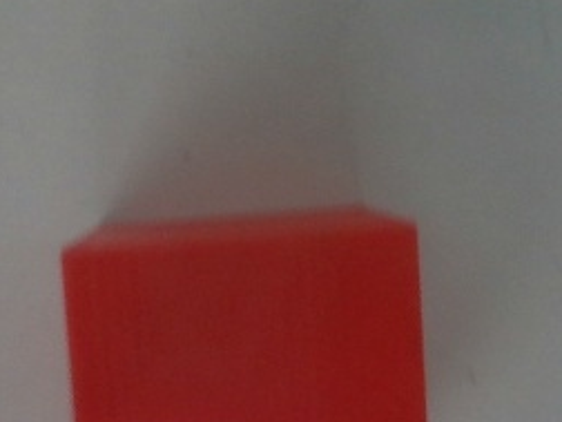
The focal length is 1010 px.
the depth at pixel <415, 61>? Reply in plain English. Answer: Relative to the camera, pixel <415, 61> sits at a depth of 18.5 centimetres.
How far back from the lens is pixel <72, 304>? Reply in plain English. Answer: The depth of pixel <72, 304> is 14.3 centimetres.
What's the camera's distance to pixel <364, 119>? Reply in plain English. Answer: Pixel <364, 119> lies at roughly 18.5 centimetres from the camera.
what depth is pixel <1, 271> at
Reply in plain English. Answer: The photo places pixel <1, 271> at a depth of 18.2 centimetres.
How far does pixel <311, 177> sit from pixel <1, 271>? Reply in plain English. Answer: From pixel <1, 271> to pixel <311, 177> it is 5.8 centimetres.
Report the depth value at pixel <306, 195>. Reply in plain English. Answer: Pixel <306, 195> appears at a camera distance of 18.4 centimetres.
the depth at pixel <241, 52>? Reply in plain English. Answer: Pixel <241, 52> sits 18.3 centimetres from the camera.
